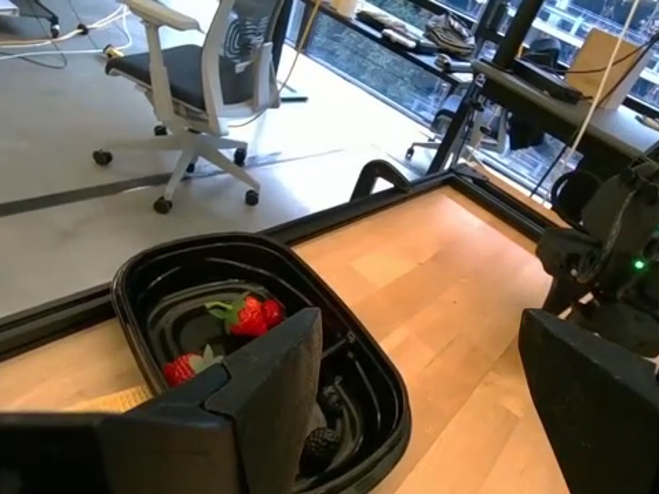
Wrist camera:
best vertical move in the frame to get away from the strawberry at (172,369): up
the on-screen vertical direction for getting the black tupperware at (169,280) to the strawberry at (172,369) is down
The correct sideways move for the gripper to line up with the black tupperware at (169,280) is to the left.
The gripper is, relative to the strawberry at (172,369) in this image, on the right.
